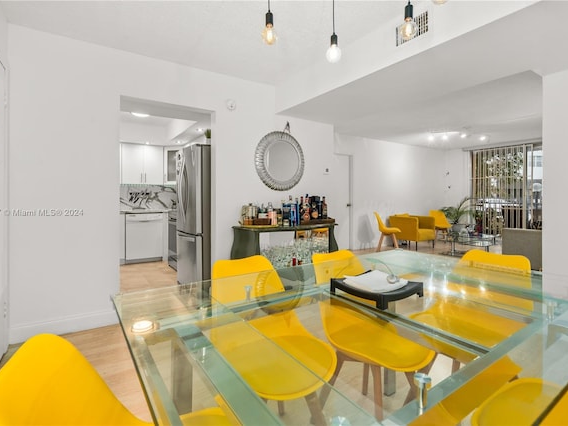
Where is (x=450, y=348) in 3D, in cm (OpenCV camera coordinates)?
(69, 57, 132)

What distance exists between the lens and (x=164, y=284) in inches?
164

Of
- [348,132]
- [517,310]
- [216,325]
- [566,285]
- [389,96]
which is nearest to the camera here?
[216,325]

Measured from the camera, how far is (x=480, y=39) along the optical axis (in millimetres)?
2028

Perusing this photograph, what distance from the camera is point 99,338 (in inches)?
98.5

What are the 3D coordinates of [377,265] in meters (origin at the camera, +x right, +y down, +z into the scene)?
(0.68, 0.38, 2.27)

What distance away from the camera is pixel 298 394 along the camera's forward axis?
914mm

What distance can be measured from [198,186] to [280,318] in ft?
7.87

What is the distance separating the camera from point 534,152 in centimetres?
731

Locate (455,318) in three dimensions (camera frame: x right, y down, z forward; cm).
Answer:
(86, 53, 159)

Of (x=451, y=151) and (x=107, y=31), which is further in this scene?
(x=451, y=151)

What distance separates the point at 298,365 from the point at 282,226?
2.43m

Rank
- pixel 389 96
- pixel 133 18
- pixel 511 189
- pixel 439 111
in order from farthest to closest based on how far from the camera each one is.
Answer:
1. pixel 511 189
2. pixel 439 111
3. pixel 389 96
4. pixel 133 18

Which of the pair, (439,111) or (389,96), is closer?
(389,96)

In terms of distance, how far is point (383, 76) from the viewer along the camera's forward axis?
8.63 feet

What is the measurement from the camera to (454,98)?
14.0 ft

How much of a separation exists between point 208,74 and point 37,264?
7.92ft

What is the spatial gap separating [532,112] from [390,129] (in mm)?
2170

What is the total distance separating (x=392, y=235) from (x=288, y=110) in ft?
14.4

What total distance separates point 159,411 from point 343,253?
1.79 meters

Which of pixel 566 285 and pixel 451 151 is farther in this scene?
pixel 451 151

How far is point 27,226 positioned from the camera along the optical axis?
2452mm

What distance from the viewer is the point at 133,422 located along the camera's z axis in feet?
3.04
